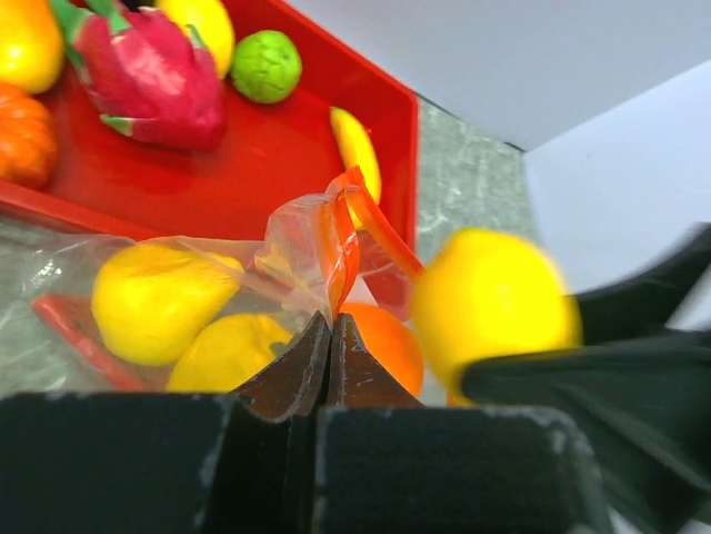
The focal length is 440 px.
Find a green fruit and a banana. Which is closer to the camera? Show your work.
Green fruit: pixel (264, 71), depth ≈ 42.2 cm
Banana: pixel (353, 144), depth ≈ 50.5 cm
Compare the depths: 42.2 < 50.5
Answer: green fruit
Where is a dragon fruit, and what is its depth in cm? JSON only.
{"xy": [153, 86], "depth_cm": 32.0}
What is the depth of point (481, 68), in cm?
63.7
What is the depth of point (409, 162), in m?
0.498
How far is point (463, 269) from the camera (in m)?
0.168
